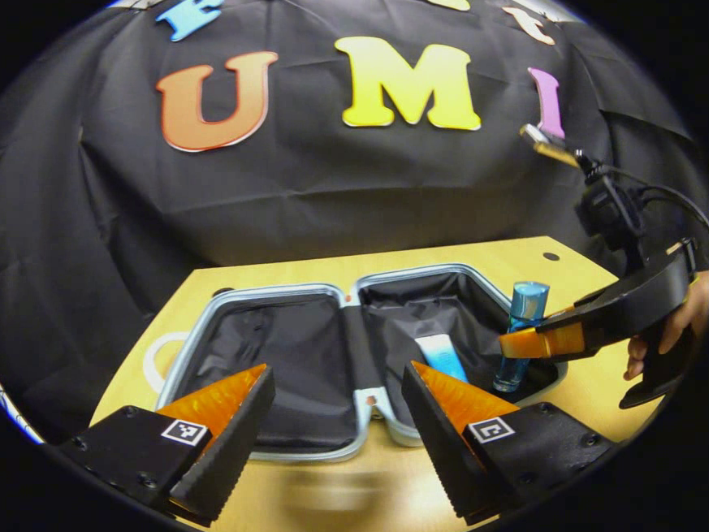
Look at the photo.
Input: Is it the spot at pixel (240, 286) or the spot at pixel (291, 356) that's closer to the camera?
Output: the spot at pixel (291, 356)
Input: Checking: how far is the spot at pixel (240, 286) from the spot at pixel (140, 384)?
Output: about 336 mm
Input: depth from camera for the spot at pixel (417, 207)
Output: about 605 mm
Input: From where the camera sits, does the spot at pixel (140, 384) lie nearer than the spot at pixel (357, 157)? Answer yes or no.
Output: yes
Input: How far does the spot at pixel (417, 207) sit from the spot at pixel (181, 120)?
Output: about 645 mm
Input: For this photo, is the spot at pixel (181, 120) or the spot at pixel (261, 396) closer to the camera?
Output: the spot at pixel (261, 396)
